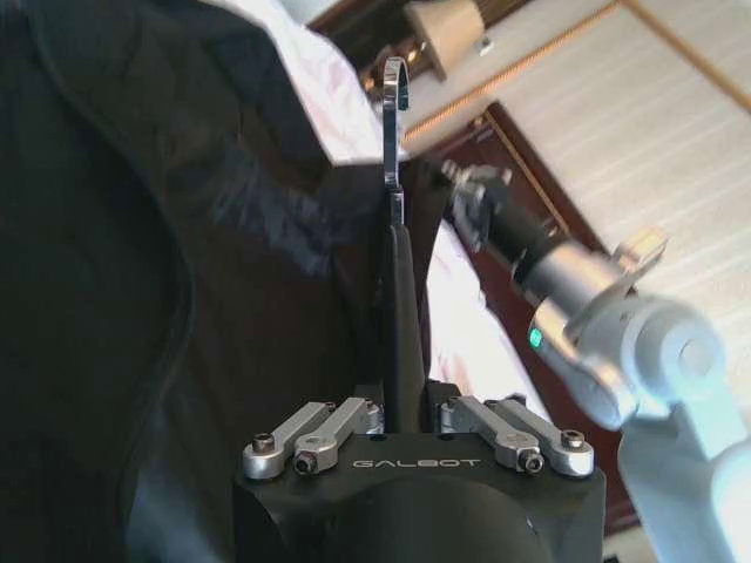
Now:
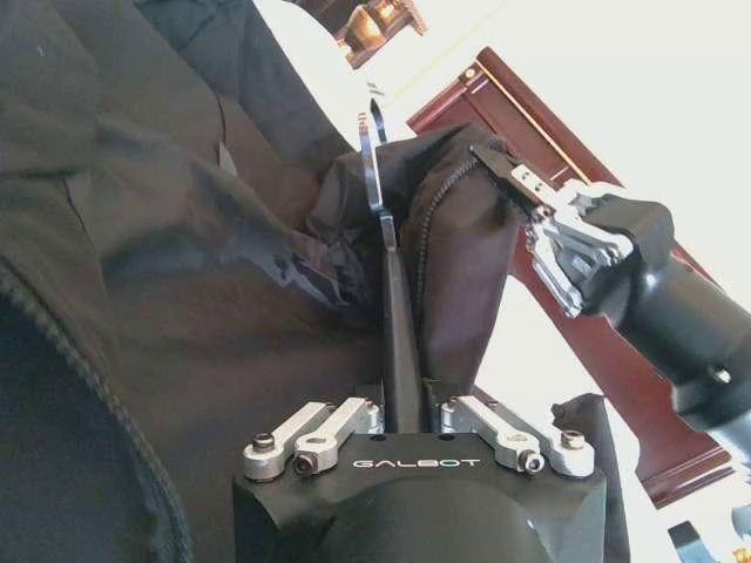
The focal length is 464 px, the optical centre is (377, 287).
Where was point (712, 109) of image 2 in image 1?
[686, 186]
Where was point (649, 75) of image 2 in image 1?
[635, 147]
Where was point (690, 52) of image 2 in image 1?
[673, 133]
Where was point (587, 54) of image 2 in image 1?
[584, 120]
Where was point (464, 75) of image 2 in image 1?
[472, 122]
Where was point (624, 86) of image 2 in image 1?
[613, 153]
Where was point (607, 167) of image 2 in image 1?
[588, 223]
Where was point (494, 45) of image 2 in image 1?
[503, 100]
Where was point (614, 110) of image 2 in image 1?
[601, 174]
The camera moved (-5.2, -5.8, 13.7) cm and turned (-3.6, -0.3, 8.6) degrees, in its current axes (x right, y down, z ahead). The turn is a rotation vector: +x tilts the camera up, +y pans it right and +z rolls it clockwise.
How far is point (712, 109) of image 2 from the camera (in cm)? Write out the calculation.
In image 1: (686, 186)
Lens distortion: small
Corrected for the turn = (686, 186) rotated by (3.6, 0.3, -8.6) degrees = (674, 108)
Parallax in x = 674 - 712 = -38 px
Pixels from centre = 674 - 377 = 297 px
Depth = (focal length × move right - pixels from centre × move ahead) / parallax = (464 × (-5.2) - 297 × 13.7) / (-38) = (-2412.8 - 4068.9) / (-38) = -6481.7 / (-38) = 170.6 cm
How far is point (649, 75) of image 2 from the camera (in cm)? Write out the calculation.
In image 1: (635, 147)
Lens distortion: small
Corrected for the turn = (635, 147) rotated by (3.6, 0.3, -8.6) degrees = (618, 76)
Parallax in x = 618 - 649 = -31 px
Pixels from centre = 618 - 377 = 241 px
Depth = (focal length × move right - pixels from centre × move ahead) / parallax = (464 × (-5.2) - 241 × 13.7) / (-31) = (-2412.8 - 3301.7) / (-31) = -5714.5 / (-31) = 184.3 cm
